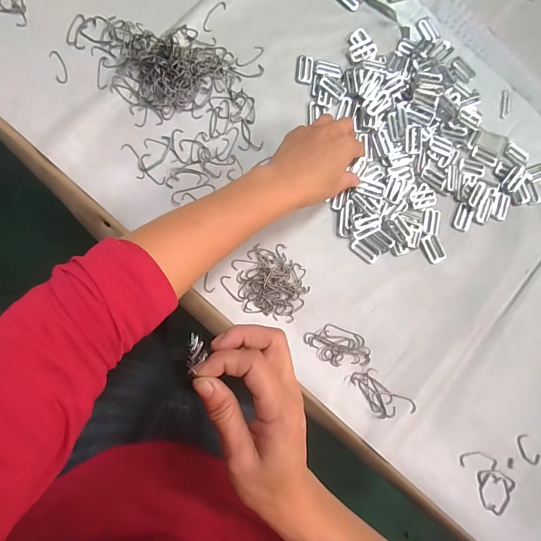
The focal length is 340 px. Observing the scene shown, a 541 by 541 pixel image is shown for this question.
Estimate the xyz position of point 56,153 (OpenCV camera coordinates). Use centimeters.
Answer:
(-22.2, -12.1, 32.3)

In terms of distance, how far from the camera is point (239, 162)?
36.7 centimetres

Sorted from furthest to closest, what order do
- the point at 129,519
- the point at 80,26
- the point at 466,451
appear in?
the point at 466,451
the point at 80,26
the point at 129,519

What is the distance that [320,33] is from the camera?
1.304ft

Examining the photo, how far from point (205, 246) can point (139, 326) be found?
0.073 m

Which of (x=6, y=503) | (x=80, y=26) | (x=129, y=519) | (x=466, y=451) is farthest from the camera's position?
(x=466, y=451)

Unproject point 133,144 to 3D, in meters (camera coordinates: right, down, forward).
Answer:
(-0.148, -0.136, 0.342)

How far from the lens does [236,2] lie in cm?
37.3

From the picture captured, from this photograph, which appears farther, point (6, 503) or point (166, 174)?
point (166, 174)

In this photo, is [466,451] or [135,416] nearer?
[135,416]

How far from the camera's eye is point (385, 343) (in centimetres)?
39.2

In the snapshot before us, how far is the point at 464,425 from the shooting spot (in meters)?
0.411

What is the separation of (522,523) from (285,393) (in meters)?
0.390

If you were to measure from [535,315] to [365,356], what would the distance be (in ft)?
0.731

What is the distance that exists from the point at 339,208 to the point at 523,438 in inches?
13.40

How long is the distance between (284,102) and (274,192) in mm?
169

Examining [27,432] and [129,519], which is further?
[129,519]

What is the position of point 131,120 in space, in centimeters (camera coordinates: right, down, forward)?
(-15.1, -16.2, 34.3)

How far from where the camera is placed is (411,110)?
0.398m

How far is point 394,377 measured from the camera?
39.1 cm

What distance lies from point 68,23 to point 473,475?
67.1 cm

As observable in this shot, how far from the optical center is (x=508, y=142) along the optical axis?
0.436 metres

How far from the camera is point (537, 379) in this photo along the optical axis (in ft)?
1.423
